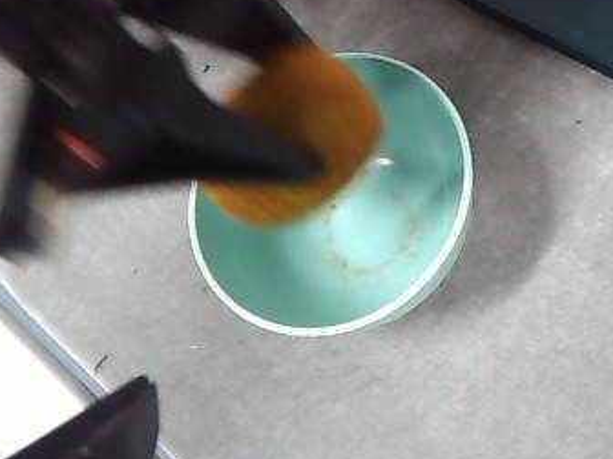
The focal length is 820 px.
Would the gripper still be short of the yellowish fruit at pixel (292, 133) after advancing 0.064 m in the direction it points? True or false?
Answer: True
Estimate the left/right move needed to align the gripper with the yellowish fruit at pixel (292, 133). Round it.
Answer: 0.03 m to the left
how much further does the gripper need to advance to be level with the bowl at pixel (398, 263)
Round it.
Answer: 0.22 m
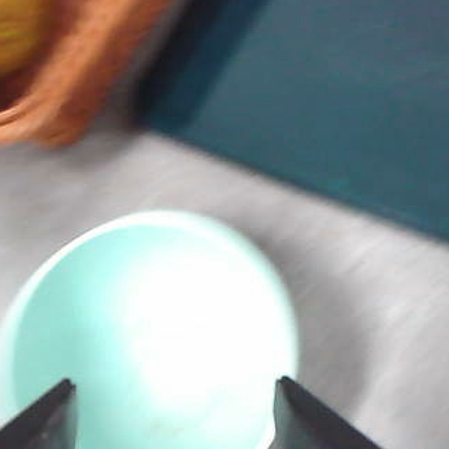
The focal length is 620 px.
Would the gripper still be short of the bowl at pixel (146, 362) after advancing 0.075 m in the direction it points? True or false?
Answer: True
